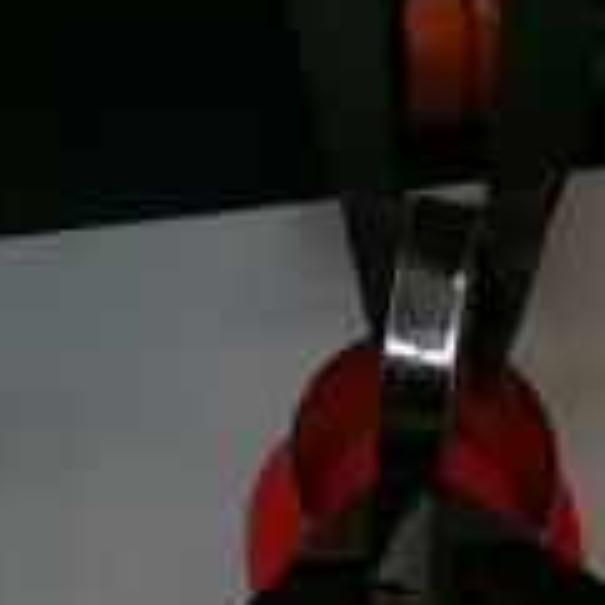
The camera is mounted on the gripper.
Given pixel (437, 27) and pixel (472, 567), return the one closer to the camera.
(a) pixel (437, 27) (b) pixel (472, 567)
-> (b) pixel (472, 567)
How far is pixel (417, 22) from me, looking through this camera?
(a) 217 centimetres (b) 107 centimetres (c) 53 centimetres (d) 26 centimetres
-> (d) 26 centimetres
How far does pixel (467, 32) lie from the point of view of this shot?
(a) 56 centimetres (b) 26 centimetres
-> (b) 26 centimetres
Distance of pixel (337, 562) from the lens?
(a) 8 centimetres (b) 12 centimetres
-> (b) 12 centimetres
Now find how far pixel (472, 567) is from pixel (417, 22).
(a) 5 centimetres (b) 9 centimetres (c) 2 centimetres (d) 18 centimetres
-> (d) 18 centimetres
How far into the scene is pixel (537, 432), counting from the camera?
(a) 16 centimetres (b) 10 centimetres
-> (a) 16 centimetres
